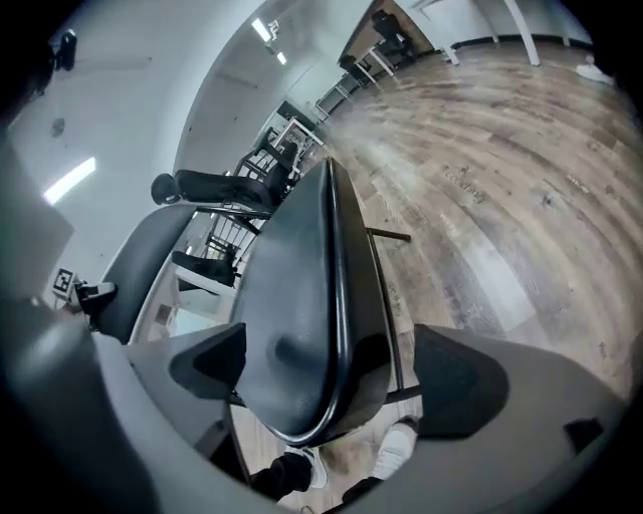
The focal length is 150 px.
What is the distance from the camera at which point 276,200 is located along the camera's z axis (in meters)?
1.065
